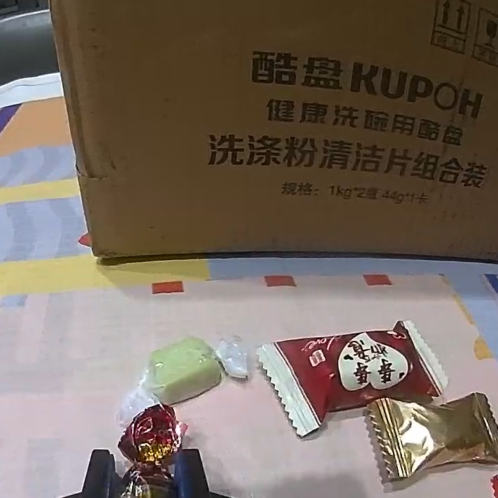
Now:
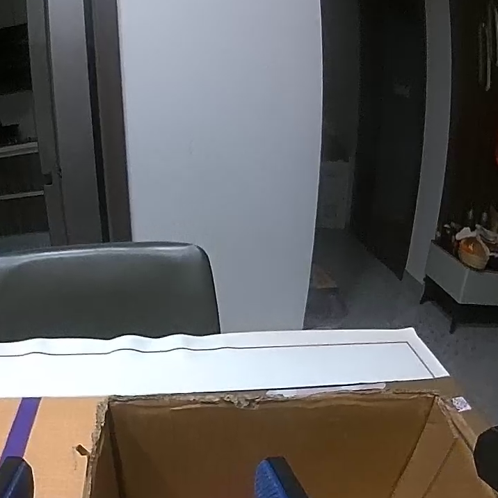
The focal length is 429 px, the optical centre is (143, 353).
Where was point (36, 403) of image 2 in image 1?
[17, 106]
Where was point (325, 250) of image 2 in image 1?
hidden
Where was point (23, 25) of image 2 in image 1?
out of view
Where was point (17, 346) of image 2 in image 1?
out of view
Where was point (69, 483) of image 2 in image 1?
[55, 131]
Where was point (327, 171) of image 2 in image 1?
hidden
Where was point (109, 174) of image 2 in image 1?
out of view
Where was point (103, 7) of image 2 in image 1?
out of view
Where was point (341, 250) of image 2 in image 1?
hidden
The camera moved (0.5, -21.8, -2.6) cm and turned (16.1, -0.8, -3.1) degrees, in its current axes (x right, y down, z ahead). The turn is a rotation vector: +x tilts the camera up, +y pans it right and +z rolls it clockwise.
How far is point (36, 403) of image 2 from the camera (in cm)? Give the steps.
Match in image 1: (17, 106)
Lens distortion: too large to triangulate
Depth by eye ≈ 49.5 cm
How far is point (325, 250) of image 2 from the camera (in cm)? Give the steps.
Match in image 1: hidden, so can't triangulate
Depth by eye ≈ 286.4 cm
